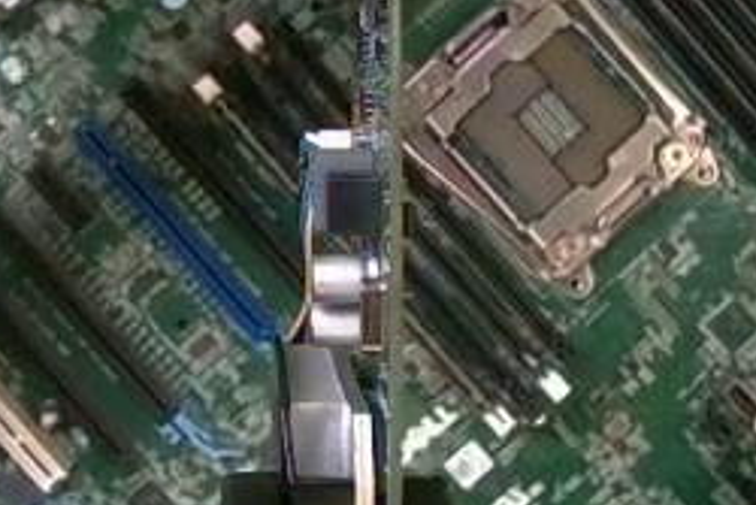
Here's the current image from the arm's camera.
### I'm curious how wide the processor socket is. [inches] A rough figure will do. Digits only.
3

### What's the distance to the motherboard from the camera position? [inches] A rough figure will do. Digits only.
15

